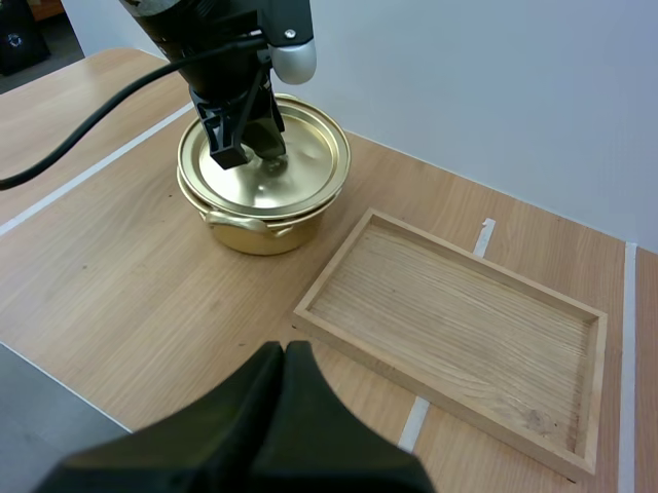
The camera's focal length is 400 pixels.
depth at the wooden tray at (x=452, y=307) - 15in.
